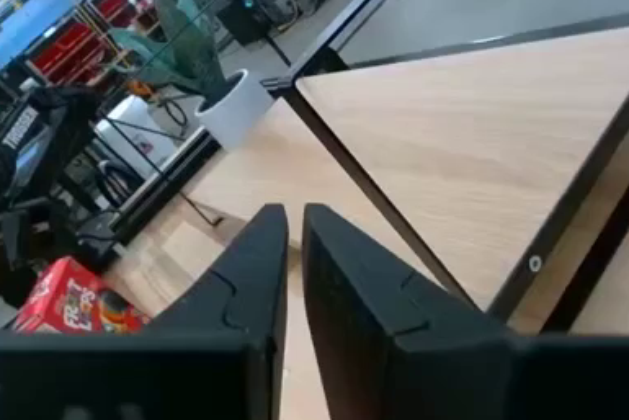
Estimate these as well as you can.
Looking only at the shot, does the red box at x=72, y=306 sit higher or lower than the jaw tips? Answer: lower
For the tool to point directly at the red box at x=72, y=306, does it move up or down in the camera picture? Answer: down
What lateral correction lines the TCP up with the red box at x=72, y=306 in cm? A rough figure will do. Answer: 14 left
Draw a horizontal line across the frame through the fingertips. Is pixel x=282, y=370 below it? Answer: yes
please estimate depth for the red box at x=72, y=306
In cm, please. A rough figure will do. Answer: 40
